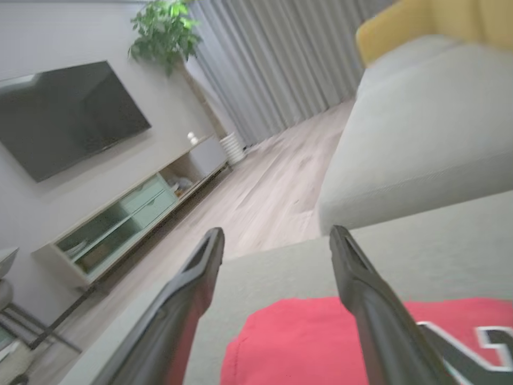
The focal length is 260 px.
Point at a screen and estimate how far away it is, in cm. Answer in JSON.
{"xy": [58, 115], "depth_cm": 201.8}
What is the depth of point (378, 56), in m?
2.421
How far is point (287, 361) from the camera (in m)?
0.198
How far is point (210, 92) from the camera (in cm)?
372.0
